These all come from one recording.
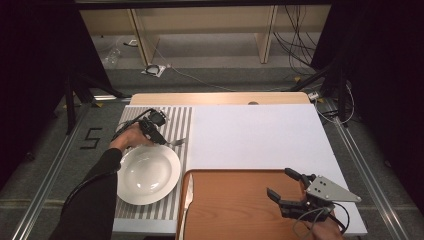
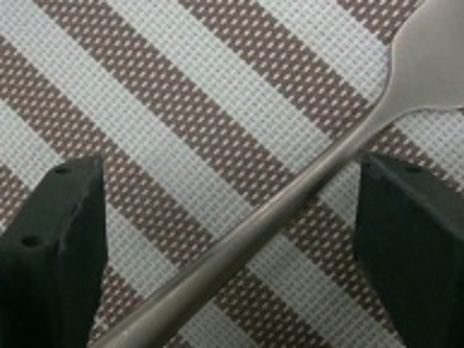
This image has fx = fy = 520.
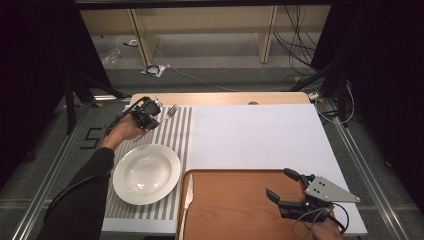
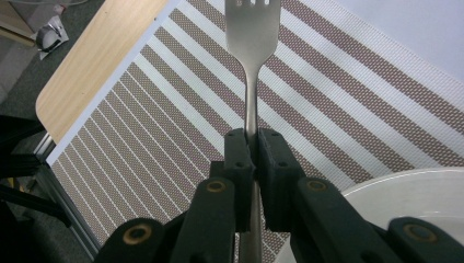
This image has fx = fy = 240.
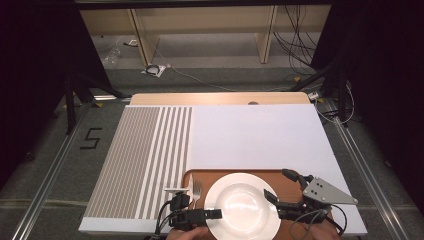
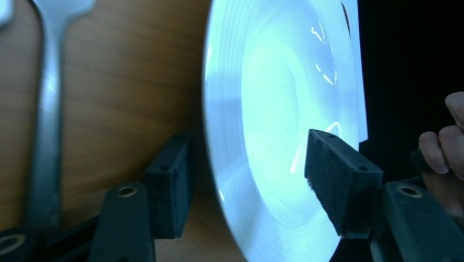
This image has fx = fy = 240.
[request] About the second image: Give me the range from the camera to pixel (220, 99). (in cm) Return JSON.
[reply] {"result_cm": 12.0}
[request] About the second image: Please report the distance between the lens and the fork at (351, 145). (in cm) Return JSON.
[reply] {"result_cm": 11.7}
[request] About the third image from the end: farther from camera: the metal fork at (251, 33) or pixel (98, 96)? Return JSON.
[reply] {"result": "pixel (98, 96)"}
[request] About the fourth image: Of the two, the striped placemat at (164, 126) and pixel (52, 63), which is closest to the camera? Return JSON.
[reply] {"result": "striped placemat at (164, 126)"}
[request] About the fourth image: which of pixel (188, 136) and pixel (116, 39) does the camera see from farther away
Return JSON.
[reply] {"result": "pixel (116, 39)"}
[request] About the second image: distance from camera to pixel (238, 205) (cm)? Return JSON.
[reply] {"result_cm": 12.2}
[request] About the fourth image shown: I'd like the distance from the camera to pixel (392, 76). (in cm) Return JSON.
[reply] {"result_cm": 16.9}
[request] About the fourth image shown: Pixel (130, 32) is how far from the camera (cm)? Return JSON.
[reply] {"result_cm": 25.6}
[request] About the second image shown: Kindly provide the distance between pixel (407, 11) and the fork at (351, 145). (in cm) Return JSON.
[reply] {"result_cm": 3.2}
